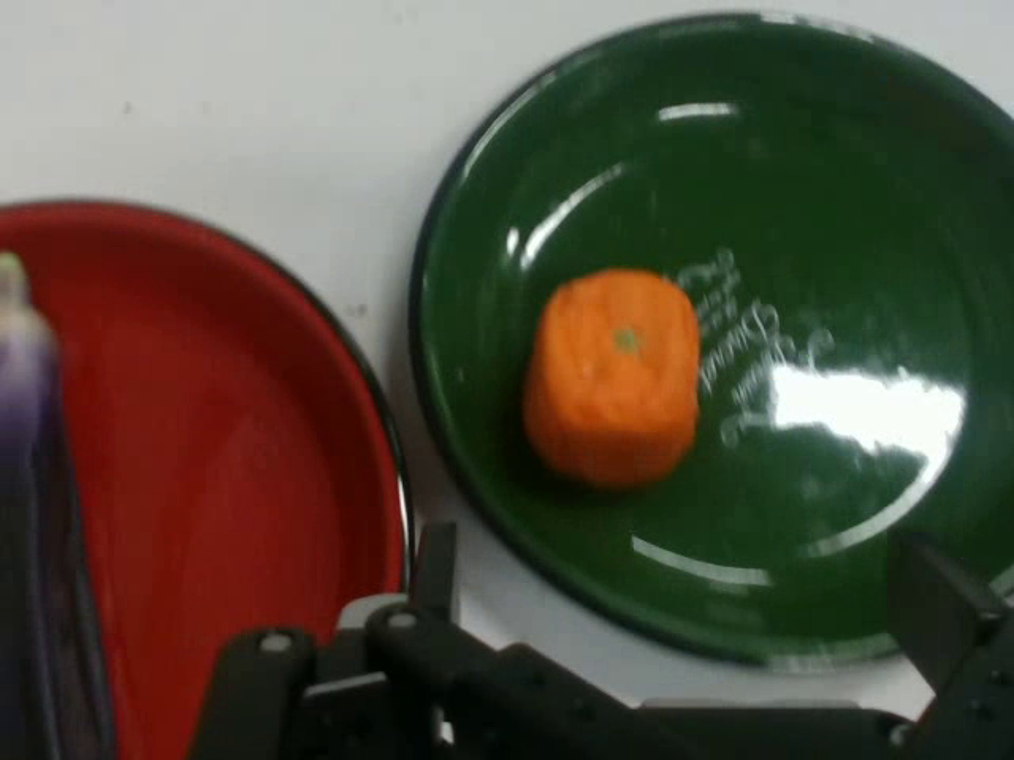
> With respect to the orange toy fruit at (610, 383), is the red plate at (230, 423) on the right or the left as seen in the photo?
left
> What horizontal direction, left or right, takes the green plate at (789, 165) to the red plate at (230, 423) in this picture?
left
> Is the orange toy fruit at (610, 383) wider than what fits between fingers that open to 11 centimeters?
no
